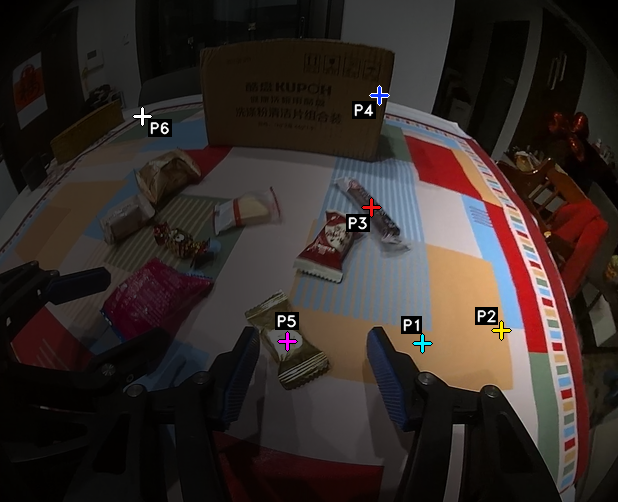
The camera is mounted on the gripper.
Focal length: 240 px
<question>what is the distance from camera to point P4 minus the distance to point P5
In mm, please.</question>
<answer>86</answer>
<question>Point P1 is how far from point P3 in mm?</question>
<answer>118</answer>
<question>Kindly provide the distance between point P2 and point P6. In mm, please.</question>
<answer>957</answer>
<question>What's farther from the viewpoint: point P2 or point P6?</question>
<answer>point P6</answer>
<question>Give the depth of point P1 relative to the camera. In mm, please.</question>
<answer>138</answer>
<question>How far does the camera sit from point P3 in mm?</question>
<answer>201</answer>
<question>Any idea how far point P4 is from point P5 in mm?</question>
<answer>255</answer>
